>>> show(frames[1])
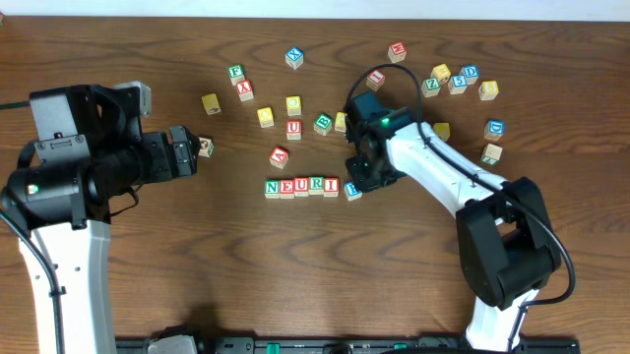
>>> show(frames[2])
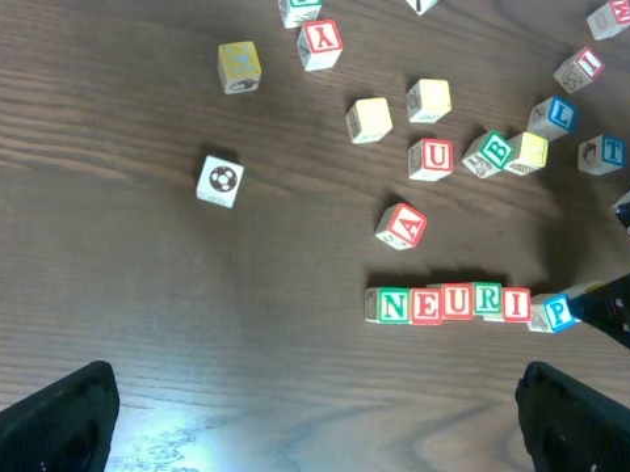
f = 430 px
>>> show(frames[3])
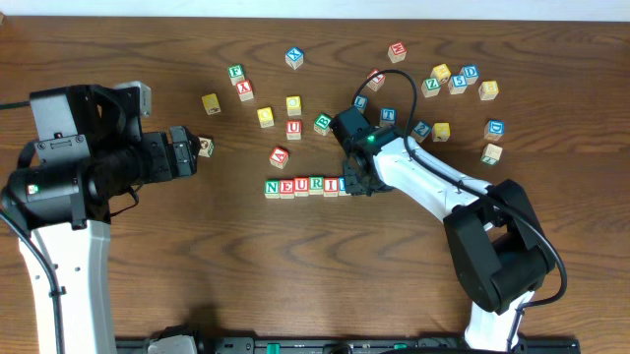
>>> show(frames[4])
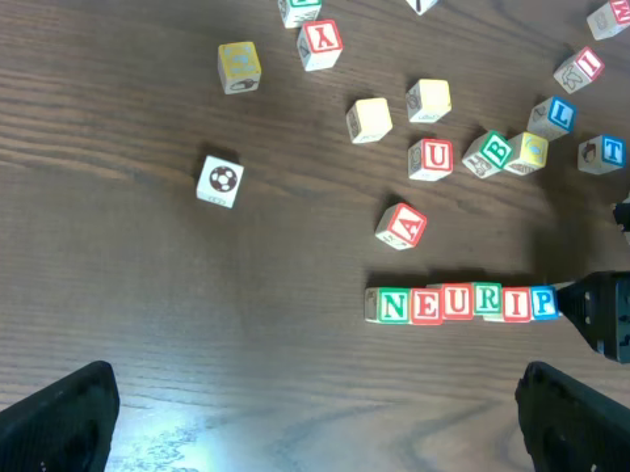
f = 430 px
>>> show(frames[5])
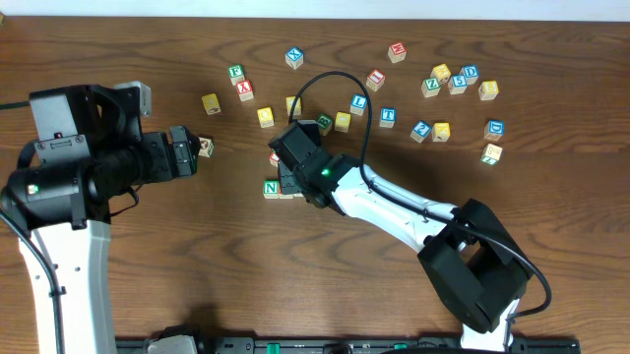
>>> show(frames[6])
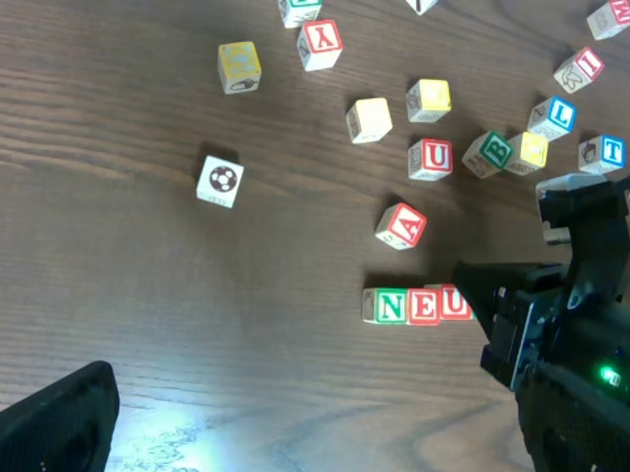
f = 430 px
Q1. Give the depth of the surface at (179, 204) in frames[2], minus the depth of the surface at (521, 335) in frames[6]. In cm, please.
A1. 10.4 cm

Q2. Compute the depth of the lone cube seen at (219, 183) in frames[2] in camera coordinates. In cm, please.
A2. 33.6 cm

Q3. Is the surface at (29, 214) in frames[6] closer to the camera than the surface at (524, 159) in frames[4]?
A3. yes

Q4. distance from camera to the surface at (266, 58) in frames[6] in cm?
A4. 39.6 cm

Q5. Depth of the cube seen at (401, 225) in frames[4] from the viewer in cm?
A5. 36.9 cm

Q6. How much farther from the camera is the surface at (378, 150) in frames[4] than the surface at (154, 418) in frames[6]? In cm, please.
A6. 7.9 cm

